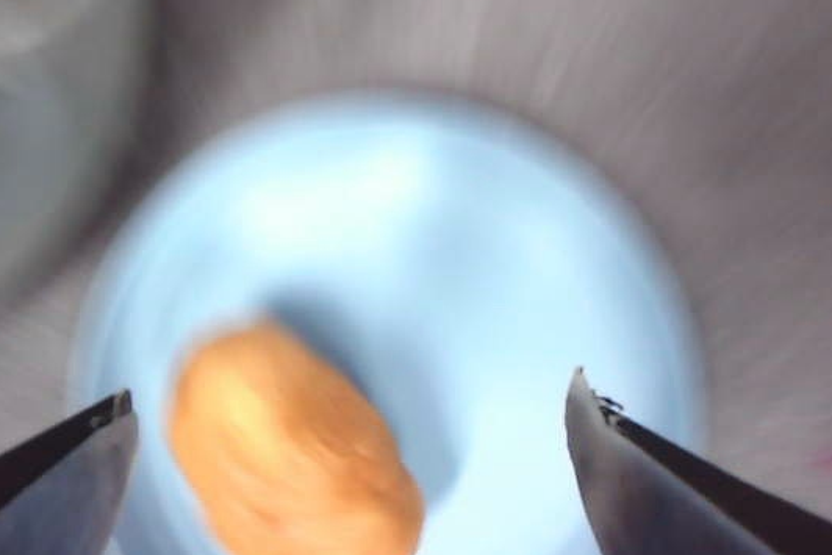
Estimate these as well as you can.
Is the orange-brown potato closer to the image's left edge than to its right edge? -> yes
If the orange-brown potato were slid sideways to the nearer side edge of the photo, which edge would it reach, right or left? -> left
